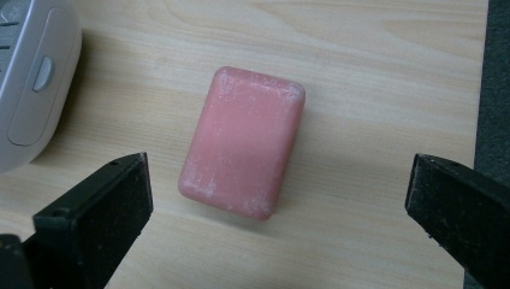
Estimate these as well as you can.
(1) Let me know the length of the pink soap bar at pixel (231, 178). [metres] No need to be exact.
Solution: Approximately 0.07 metres
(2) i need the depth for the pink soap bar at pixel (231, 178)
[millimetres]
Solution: Approximately 133 millimetres
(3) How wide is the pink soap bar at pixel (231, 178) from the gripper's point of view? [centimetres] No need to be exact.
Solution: Approximately 5 centimetres
